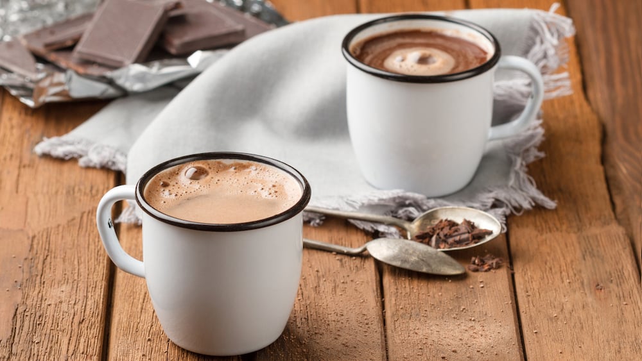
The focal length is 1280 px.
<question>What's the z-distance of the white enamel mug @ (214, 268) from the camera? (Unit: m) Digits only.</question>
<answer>0.579</answer>
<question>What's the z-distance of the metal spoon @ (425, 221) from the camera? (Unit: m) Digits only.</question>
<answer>0.717</answer>
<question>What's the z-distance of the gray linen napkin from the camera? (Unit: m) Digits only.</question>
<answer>0.802</answer>
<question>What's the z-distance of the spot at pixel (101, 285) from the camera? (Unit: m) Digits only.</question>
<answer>0.665</answer>
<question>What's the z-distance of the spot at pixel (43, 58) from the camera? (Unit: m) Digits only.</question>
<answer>0.872</answer>
